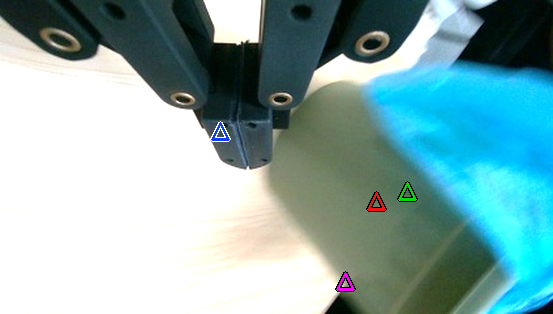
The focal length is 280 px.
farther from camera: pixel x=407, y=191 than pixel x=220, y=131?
Yes
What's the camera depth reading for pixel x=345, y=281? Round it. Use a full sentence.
Seen from the camera, pixel x=345, y=281 lies at a depth of 0.21 m.
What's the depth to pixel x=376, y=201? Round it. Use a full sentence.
The range from the camera to pixel x=376, y=201 is 0.20 m.
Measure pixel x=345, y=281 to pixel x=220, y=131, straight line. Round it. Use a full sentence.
The direct distance between pixel x=345, y=281 and pixel x=220, y=131 works out to 0.18 m.
